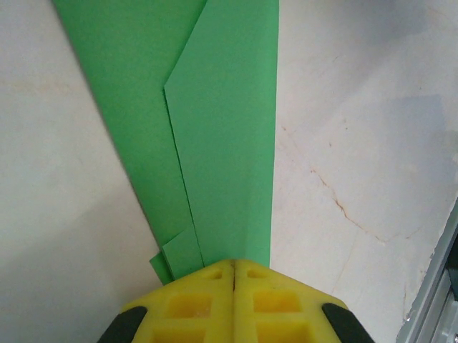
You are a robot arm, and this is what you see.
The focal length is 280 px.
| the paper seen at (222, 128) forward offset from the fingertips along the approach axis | 1.7 cm |
